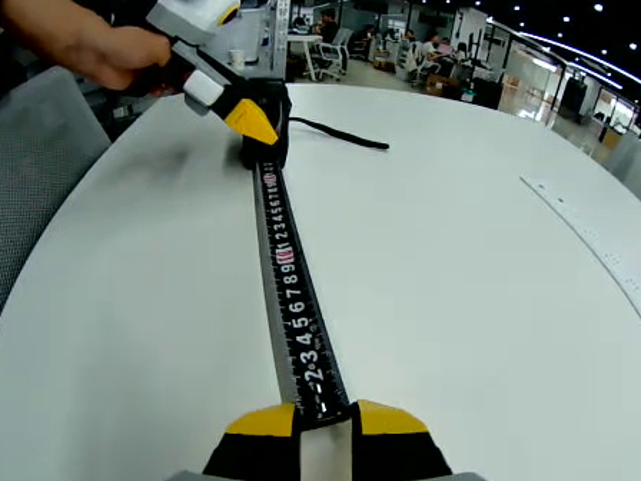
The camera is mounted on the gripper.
the point at (148, 59) depth from viewpoint:
19 cm
the point at (429, 440) depth (from camera):
7 cm
the point at (504, 381) depth (from camera):
14 cm
further back: the point at (338, 211) or the point at (182, 382):
the point at (338, 211)
measured distance the point at (504, 381) to the point at (316, 59):
458 cm
